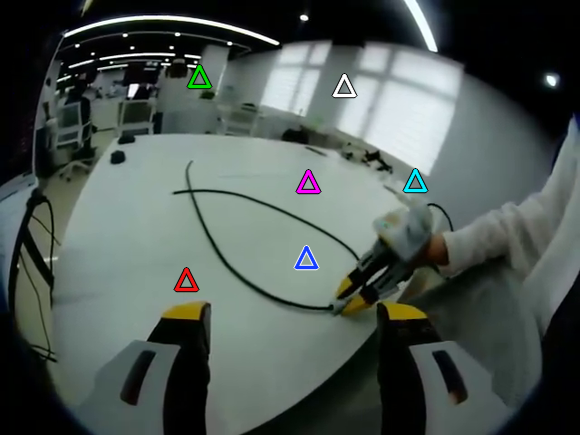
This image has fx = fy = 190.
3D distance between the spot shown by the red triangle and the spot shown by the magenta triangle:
611 millimetres
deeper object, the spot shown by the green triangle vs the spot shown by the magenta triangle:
the spot shown by the green triangle
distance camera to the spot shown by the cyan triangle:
2021 millimetres
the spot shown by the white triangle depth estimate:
2377 millimetres
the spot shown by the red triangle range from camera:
249 millimetres
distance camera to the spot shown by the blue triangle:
381 millimetres
